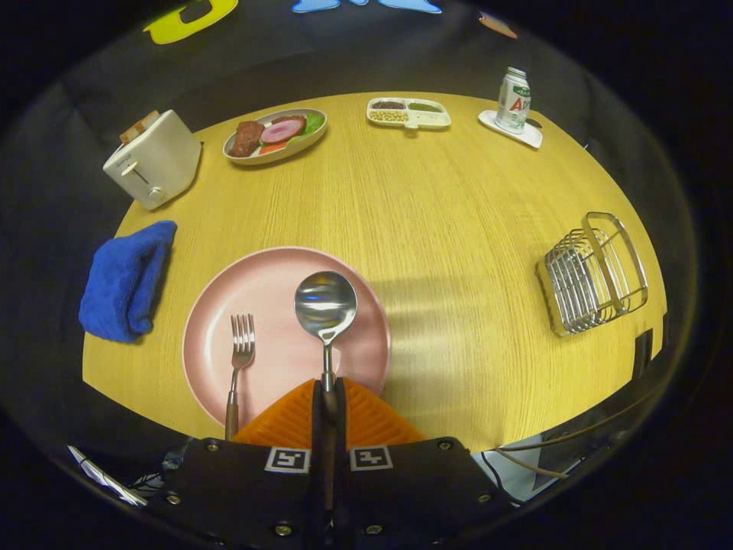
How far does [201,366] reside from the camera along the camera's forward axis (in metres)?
0.197

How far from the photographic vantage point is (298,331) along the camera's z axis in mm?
222

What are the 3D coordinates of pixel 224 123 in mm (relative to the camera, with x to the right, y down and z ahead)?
(-397, -532, 522)

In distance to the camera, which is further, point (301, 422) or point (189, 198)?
point (189, 198)

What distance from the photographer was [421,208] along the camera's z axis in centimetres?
28.8

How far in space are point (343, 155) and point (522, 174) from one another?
0.295m

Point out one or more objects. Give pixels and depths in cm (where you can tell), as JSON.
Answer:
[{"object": "wire cutlery holder", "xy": [592, 275]}, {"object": "round wooden table", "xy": [447, 222], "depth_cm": 27.6}, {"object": "white toaster", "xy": [153, 160], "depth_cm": 25.2}, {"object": "small bottle", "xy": [512, 99]}, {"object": "spoon", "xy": [325, 305]}, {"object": "pink plate", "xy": [271, 305], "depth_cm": 23.3}]

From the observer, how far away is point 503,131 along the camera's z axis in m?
0.381

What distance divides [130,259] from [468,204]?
1.447 ft

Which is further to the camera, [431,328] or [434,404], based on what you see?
[431,328]

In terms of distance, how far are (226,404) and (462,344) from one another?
23.4 centimetres

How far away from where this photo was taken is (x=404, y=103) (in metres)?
0.431

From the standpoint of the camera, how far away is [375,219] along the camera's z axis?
0.932 feet

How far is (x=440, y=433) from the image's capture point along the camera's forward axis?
0.172 metres

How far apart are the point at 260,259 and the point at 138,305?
0.187 m

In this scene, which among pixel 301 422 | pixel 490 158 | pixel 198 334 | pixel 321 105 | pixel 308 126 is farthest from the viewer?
pixel 321 105

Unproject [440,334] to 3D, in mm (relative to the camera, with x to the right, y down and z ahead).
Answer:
(69, 61, 217)

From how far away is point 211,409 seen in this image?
0.168 m
